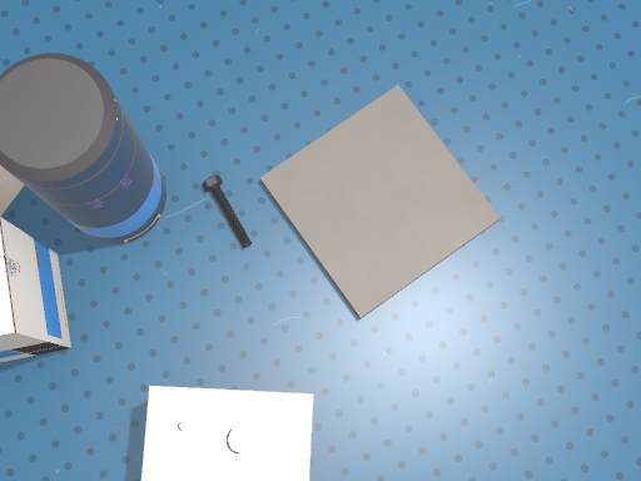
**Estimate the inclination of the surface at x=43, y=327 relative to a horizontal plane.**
Approx. 90°

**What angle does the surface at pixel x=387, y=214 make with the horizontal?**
Approx. 0°

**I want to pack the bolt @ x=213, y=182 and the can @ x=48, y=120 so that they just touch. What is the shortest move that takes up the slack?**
Approx. 1.9 cm

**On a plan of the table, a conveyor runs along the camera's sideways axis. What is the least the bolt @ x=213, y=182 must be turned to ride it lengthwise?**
Approx. 60°

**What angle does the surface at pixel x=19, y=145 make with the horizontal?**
Approx. 0°

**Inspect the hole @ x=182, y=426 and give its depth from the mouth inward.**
Approx. 0.7 cm

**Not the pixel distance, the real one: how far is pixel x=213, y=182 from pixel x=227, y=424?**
Approx. 13.8 cm

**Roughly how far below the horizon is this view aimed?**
Approx. 79°

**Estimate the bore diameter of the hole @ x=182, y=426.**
Approx. 0.4 cm

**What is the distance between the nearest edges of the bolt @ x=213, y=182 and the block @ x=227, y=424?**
Approx. 7.5 cm

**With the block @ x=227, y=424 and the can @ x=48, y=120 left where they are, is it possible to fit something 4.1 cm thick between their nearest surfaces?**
Yes

